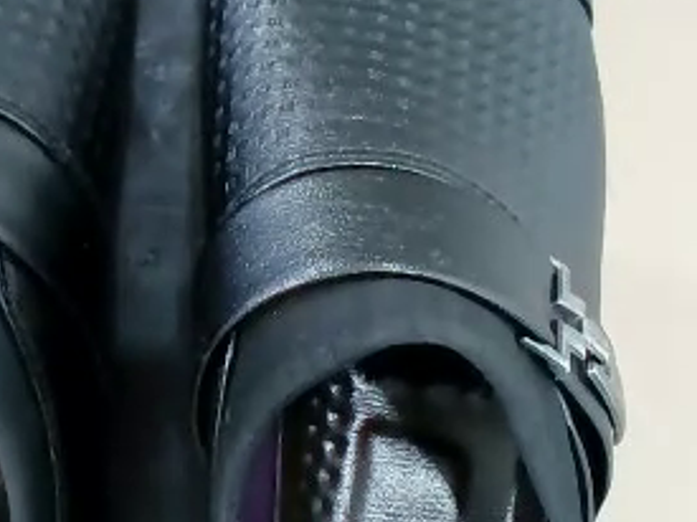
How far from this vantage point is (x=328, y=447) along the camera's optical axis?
0.16 metres

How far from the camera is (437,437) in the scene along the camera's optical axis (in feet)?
0.52

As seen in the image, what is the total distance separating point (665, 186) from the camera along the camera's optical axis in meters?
0.34

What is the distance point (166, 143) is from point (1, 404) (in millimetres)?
86

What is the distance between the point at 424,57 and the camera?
0.563ft

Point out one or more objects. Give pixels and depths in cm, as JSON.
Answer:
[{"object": "shoes", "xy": [406, 264], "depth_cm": 13.1}]

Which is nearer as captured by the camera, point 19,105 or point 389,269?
point 389,269

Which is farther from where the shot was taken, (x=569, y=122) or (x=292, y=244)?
(x=569, y=122)

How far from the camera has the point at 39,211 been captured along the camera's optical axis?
0.15m

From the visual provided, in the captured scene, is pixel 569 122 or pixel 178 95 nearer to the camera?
pixel 569 122

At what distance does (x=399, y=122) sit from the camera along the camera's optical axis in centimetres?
16.4

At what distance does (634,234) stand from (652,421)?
70mm

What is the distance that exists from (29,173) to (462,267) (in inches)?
3.01

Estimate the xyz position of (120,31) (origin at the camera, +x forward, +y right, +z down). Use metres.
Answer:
(0.194, -0.049, -0.051)

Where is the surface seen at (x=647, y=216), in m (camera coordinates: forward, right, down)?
(0.336, 0.113, -0.019)

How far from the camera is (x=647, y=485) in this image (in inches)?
12.34

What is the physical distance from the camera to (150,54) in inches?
8.24

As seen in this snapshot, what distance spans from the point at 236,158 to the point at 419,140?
1.30 inches
